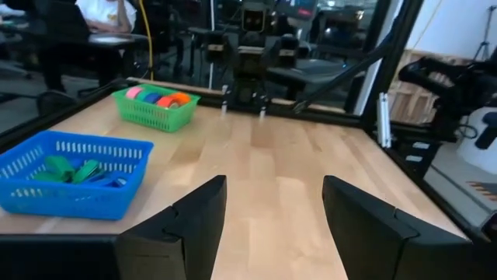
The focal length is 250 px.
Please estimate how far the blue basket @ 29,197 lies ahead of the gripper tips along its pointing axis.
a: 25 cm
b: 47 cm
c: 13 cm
c: 13 cm
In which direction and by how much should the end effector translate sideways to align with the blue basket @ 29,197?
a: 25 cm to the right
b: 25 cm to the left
b: 25 cm to the left
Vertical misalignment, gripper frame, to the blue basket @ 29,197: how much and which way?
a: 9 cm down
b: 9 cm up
a: 9 cm down
